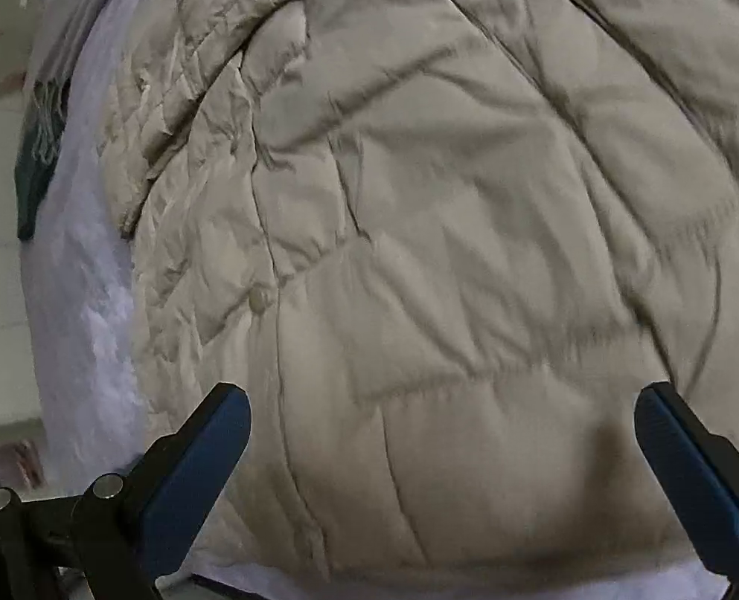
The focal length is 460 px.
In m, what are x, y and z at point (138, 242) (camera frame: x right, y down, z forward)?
(-0.224, -0.050, 0.398)

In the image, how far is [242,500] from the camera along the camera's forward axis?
229mm

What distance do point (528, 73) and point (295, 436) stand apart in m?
0.174

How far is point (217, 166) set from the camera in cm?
25.8

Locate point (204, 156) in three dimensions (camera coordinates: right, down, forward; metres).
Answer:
(-0.114, -0.093, 0.283)

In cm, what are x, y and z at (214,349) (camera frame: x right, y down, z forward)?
(-8.7, 2.8, 24.7)

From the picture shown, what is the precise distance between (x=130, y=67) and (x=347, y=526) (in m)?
0.439

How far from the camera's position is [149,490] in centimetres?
7.3

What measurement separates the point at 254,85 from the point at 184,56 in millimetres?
101

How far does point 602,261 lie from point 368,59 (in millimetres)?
132

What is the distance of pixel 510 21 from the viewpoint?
14.2 centimetres

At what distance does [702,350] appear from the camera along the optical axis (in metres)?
0.103

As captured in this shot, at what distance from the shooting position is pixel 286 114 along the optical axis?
0.216 metres

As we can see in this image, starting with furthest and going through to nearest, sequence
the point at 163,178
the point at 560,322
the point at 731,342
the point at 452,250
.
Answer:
the point at 163,178 > the point at 452,250 > the point at 560,322 > the point at 731,342

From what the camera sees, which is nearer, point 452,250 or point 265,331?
point 452,250

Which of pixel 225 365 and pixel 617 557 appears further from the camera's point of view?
pixel 225 365

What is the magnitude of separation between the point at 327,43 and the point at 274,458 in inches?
7.88

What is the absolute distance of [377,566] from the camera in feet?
0.557

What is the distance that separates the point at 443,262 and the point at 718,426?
0.106m

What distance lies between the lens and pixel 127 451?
520mm

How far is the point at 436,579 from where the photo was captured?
0.531 ft

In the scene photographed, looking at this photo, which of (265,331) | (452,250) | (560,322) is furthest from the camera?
(265,331)
